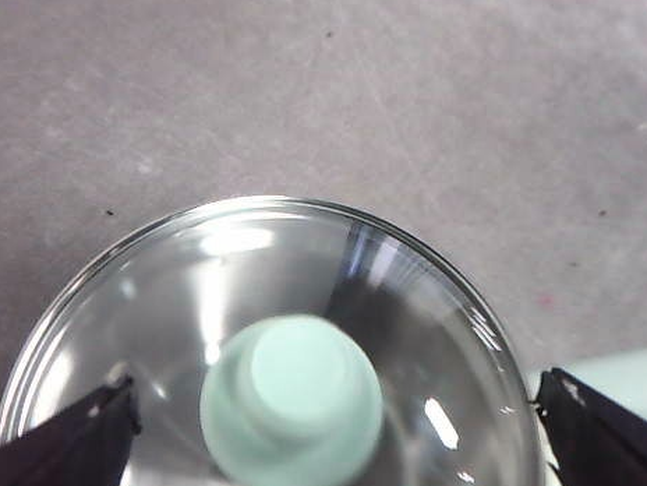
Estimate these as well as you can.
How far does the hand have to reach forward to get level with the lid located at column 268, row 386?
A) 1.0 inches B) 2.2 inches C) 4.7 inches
A) 1.0 inches
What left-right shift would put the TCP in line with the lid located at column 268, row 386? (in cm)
Left: 1.9 centimeters.
